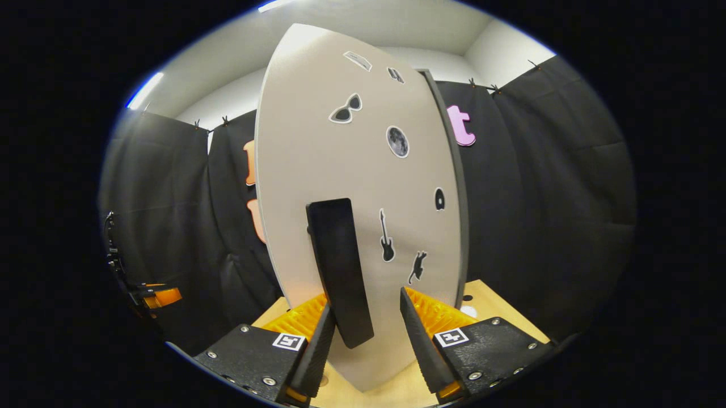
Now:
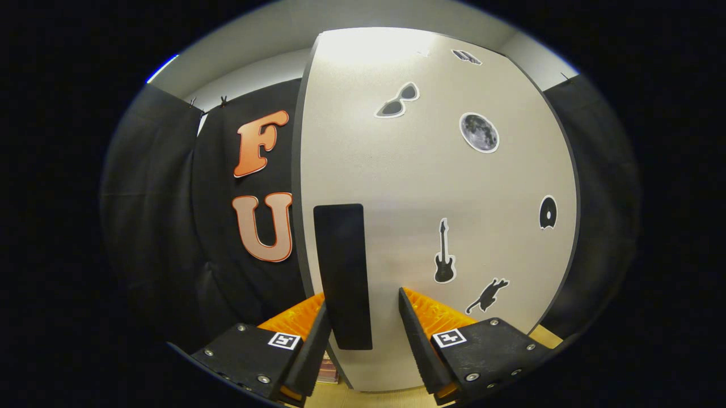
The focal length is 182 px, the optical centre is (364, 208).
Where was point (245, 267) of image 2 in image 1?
[260, 257]
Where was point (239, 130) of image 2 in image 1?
[245, 147]
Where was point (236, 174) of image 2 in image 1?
[248, 183]
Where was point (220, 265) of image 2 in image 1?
[240, 255]
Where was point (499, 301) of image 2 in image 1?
[398, 257]
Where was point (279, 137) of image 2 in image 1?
hidden
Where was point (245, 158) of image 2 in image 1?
[253, 170]
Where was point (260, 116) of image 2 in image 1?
hidden
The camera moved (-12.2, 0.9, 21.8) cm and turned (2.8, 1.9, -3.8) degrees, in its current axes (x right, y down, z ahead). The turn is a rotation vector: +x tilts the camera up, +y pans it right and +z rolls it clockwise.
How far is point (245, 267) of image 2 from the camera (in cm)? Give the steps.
Same point in image 1: (260, 257)
Lens distortion: too large to triangulate
Estimated depth: about 68.5 cm
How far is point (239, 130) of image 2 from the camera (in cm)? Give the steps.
Same point in image 1: (245, 147)
Lens distortion: too large to triangulate
Estimated depth: about 66.0 cm
